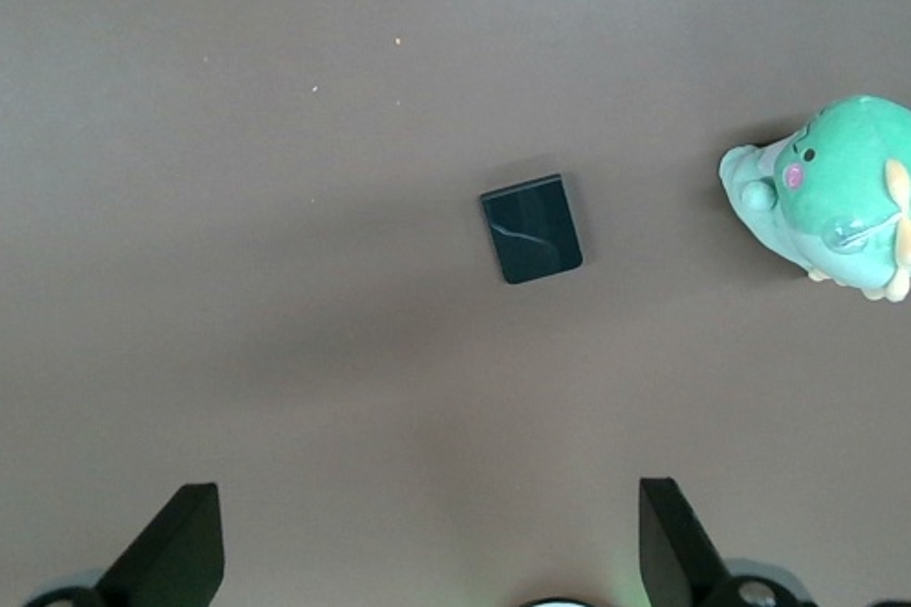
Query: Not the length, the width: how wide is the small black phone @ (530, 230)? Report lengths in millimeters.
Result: 71 millimeters.
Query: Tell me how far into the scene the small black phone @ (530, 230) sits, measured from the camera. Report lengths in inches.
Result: 24.3 inches.
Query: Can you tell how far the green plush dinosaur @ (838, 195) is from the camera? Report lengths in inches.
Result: 17.0 inches.
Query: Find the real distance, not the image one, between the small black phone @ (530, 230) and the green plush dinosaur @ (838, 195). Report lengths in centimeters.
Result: 25.5 centimeters.
